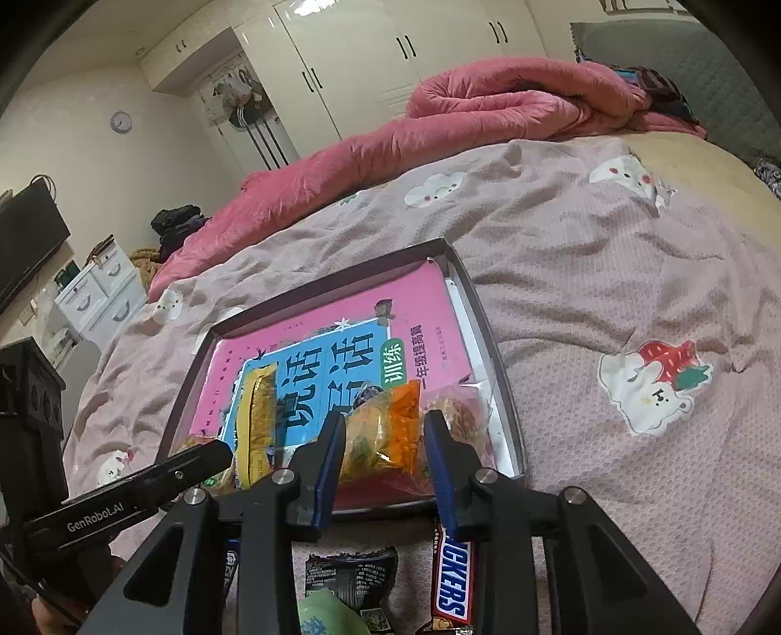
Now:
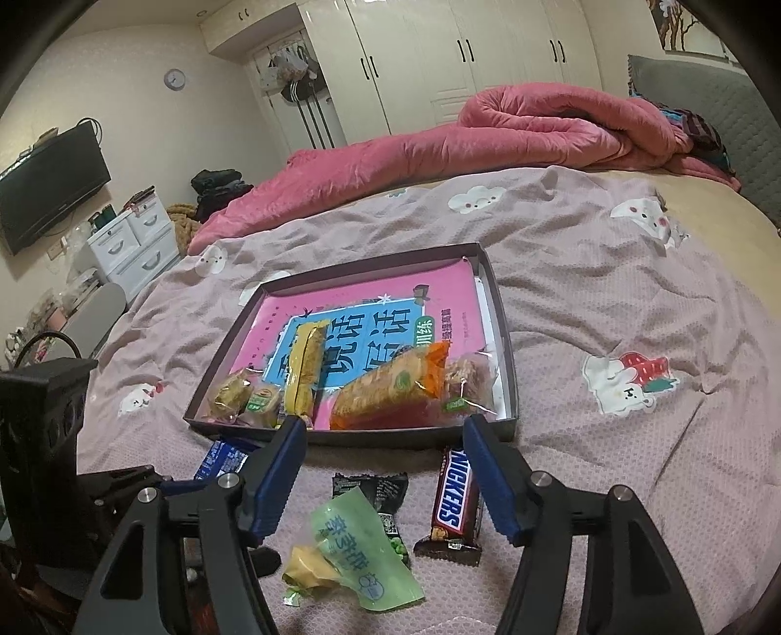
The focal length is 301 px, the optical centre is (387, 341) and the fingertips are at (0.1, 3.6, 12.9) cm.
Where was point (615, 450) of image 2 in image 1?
[654, 478]
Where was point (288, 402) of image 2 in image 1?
[241, 474]
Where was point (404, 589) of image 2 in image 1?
out of view
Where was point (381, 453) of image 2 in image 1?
[359, 527]
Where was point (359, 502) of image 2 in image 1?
[333, 603]
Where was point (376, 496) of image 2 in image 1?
[355, 589]
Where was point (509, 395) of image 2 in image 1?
[510, 432]
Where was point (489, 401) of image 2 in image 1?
[486, 448]
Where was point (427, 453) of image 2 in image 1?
[415, 521]
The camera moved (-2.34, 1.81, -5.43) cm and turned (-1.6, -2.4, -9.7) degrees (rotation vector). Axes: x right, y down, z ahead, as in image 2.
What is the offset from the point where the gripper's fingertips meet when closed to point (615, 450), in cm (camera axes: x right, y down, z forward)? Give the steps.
Same point in image 1: (654, 478)
Lens distortion: too large to triangulate
Depth by eye ≈ 14.4 cm
Right of the camera ≈ 14.9 cm
Down from the camera ≈ 7.1 cm
From the fingertips = (right, down, depth) - fingertips = (14.9, 7.1, 14.4) - (0.1, 3.6, 12.9) = (14.8, 3.5, 1.5) cm
If I closed now, would that point be between the fingertips? no
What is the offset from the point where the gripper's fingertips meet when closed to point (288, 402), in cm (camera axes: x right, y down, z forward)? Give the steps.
Same point in image 1: (241, 474)
Lens distortion: too large to triangulate
Depth by eye ≈ 23.0 cm
Right of the camera ≈ -8.0 cm
Down from the camera ≈ 4.9 cm
From the fingertips = (right, down, depth) - fingertips = (-8.0, 4.9, 23.0) - (0.1, 3.6, 12.9) = (-8.1, 1.3, 10.1) cm
If I closed now, would that point be between the fingertips? no
